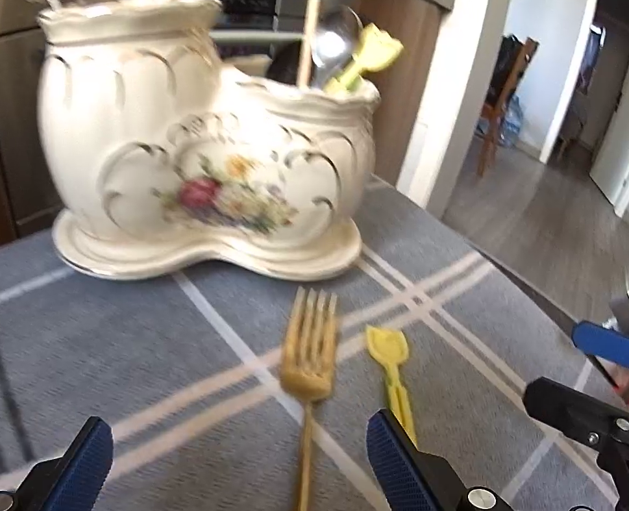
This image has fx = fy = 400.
Query: What's the length of the vector from pixel x=117, y=246 to the gold fork at x=308, y=398, in cm?
Result: 12.4
Query: Which is the closer of the two, pixel x=452, y=258 or the gold fork at x=308, y=398?
Result: gold fork at x=308, y=398
Query: Depth check: is pixel x=117, y=246 in front of pixel x=170, y=47 from the camera's point of view?
Result: No.
Query: Give the depth of pixel x=51, y=99 relative to the camera. I need it in cm.
Result: 13.8
